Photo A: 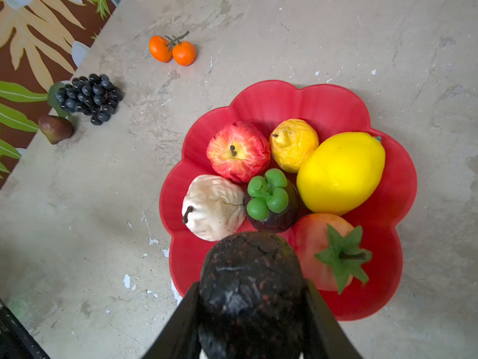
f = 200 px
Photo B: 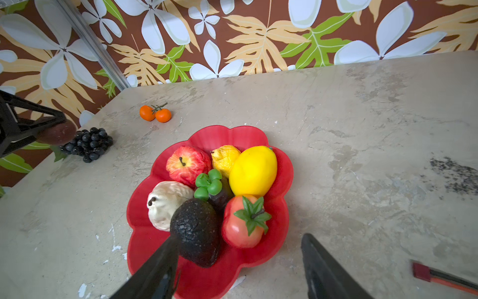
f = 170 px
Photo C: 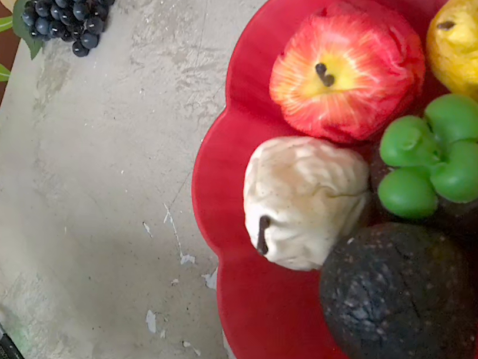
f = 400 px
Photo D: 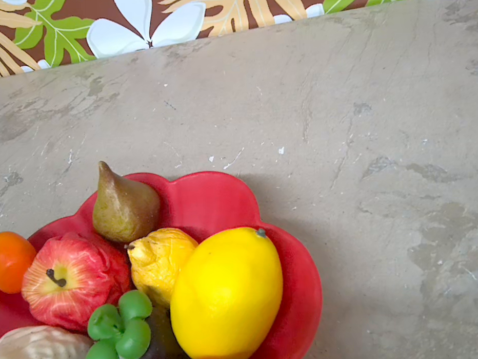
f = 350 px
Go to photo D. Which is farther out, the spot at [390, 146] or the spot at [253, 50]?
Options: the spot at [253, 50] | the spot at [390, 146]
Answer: the spot at [253, 50]
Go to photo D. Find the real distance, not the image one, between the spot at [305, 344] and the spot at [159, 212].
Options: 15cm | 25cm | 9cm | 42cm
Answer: 15cm
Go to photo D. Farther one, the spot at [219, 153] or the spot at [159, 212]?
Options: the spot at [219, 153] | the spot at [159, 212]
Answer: the spot at [219, 153]
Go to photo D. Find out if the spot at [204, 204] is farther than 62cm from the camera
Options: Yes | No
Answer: No
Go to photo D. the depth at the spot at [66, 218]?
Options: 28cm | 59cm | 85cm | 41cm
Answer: 28cm
